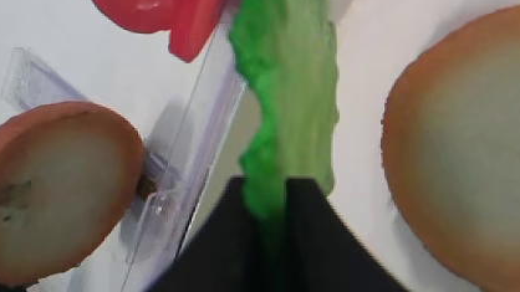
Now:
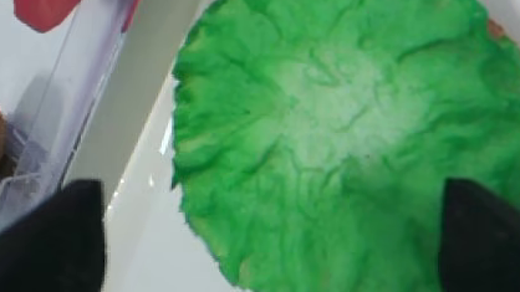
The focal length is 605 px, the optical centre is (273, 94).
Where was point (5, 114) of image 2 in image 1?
[143, 139]
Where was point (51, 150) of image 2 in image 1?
[184, 170]
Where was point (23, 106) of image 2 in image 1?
[157, 131]
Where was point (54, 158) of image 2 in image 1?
[187, 176]
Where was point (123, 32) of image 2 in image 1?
hidden
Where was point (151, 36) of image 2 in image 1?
hidden
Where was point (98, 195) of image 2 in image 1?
on the gripper
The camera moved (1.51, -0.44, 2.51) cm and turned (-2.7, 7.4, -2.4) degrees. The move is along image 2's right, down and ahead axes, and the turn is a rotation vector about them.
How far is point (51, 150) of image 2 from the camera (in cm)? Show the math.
Same point in image 1: (184, 170)
Lens distortion: small
Without the rotation = (184, 170) rotated by (2.7, -7.4, 2.4) degrees = (100, 137)
Disparity in x = 100 - 51 = 49 px
Pixels from centre = 100 - 273 = -173 px
Depth = (focal length · move right - pixels from centre · move ahead) / disparity = (605 · 1.51 - (-173) · 2.51) / 49 = (913.55 - (-434.23)) / 49 = 1347.78 / 49 = 27.5 cm
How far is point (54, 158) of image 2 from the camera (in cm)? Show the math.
Same point in image 1: (187, 176)
Lens distortion: small
Without the rotation = (187, 176) rotated by (2.7, -7.4, 2.4) degrees = (103, 144)
Disparity in x = 103 - 54 = 49 px
Pixels from centre = 103 - 273 = -170 px
Depth = (focal length · move right - pixels from centre · move ahead) / disparity = (605 · 1.51 - (-170) · 2.51) / 49 = (913.55 - (-426.7)) / 49 = 1340.25 / 49 = 27.4 cm
